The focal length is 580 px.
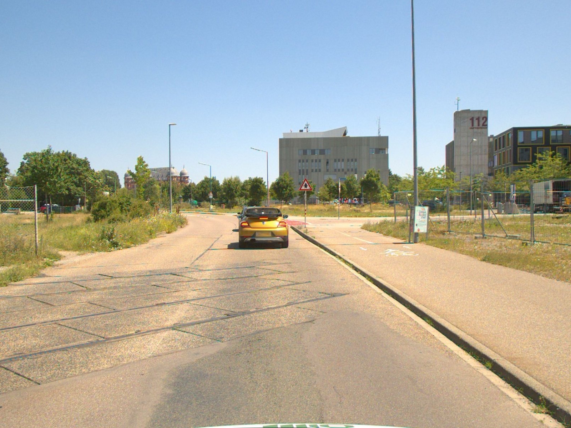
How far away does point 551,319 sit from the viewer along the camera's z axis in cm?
722

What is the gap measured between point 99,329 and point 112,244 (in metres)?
14.3

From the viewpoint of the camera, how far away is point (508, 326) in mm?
6914

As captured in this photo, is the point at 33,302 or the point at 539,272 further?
the point at 539,272

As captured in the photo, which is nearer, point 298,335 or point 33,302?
point 298,335

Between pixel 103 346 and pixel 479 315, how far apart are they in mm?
4693

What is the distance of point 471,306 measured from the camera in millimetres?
8166

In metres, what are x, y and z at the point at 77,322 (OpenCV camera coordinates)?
(-2.81, 1.39, 7.74)

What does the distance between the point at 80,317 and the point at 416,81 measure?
50.2ft

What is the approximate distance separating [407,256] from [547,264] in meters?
3.76

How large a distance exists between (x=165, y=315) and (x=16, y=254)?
968cm

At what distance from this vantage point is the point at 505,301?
8.55 m

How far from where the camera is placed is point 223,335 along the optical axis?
703 centimetres

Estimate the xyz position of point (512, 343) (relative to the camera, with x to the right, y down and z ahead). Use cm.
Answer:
(238, 129, 607)

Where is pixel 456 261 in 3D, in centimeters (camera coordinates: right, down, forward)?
(412, 110, 1394)

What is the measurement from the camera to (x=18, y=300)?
959cm

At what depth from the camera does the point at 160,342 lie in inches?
261

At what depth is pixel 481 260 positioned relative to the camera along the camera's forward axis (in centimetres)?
1414

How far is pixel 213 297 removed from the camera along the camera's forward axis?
984 centimetres

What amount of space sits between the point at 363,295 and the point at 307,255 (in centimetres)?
758

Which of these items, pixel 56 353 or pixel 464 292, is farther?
pixel 464 292

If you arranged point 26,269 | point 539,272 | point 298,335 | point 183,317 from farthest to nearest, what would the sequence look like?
point 26,269, point 539,272, point 183,317, point 298,335

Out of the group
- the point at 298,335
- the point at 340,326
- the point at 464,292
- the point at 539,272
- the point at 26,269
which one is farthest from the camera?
the point at 26,269
